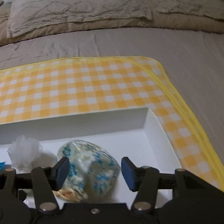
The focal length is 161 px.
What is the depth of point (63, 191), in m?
0.173
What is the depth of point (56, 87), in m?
0.364
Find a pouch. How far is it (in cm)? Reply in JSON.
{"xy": [93, 168], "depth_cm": 18.8}
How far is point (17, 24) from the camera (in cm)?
57.2
